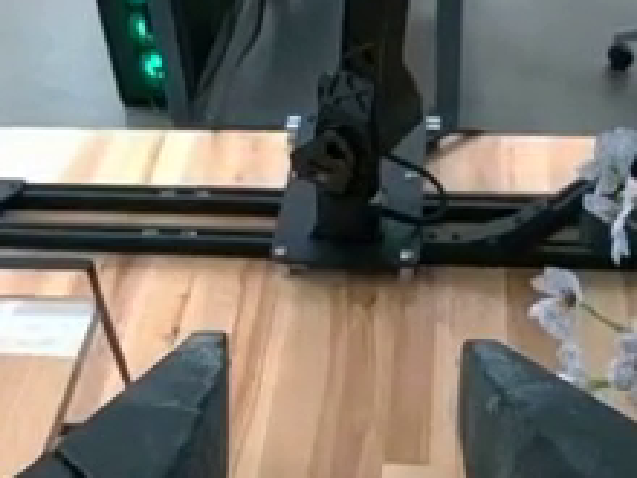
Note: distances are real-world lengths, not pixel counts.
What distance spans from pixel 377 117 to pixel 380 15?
0.317ft

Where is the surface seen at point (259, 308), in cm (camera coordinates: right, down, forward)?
(-5.1, 5.8, 79.5)

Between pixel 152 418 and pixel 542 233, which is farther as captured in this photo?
pixel 542 233

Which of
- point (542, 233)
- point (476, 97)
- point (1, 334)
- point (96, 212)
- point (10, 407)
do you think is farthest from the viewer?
point (476, 97)

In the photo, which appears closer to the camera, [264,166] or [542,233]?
[542,233]

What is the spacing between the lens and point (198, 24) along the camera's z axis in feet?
7.024

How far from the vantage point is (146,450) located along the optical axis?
0.249 ft

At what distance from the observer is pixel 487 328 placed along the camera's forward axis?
2.500 ft

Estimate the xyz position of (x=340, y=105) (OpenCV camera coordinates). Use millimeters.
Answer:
(16, -104, 732)

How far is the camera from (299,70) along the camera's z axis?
2425 millimetres

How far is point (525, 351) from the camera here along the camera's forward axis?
74.2 cm

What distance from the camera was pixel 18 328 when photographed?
1.925 ft

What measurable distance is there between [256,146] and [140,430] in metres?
0.880

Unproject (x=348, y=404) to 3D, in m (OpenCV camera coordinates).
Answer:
(0.022, 0.124, 0.713)

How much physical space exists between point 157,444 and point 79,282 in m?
0.766

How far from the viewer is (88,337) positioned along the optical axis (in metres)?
0.581

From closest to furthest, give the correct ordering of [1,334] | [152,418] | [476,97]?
[152,418]
[1,334]
[476,97]

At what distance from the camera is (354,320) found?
776mm

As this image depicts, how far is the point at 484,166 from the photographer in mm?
905

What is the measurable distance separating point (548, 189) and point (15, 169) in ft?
1.711

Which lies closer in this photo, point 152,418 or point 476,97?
point 152,418

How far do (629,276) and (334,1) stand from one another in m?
2.039

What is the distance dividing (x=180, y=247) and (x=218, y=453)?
76.7cm
